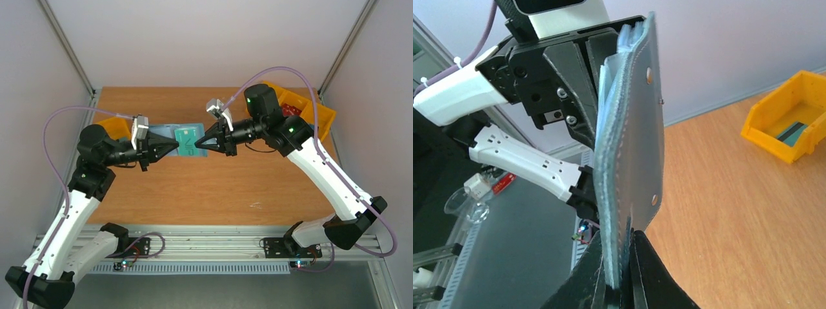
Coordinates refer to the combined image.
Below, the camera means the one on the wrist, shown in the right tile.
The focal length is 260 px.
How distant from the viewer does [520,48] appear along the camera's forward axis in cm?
16.4

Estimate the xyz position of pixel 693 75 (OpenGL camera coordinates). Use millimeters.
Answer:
(199, 212, -686)

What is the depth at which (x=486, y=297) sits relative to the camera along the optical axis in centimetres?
58.7

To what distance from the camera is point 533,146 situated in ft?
2.753

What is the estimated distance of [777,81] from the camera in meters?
0.703

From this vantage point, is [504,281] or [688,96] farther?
[688,96]

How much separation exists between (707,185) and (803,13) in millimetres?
460

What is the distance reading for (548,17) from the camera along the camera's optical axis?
164mm

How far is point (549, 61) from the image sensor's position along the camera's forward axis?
0.478 ft

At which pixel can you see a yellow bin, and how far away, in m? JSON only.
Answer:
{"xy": [793, 115], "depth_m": 0.562}

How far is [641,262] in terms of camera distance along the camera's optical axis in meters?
0.066

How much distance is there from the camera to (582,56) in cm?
14.5

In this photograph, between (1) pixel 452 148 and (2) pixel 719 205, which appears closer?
(1) pixel 452 148

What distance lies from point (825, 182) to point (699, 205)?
22.1 centimetres

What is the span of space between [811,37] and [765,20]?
0.447 feet

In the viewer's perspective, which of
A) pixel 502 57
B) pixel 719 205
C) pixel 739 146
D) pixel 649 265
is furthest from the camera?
pixel 739 146

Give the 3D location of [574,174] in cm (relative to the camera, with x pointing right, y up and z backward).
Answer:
(-8.5, -3.7, -48.1)

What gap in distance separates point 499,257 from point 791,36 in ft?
3.009
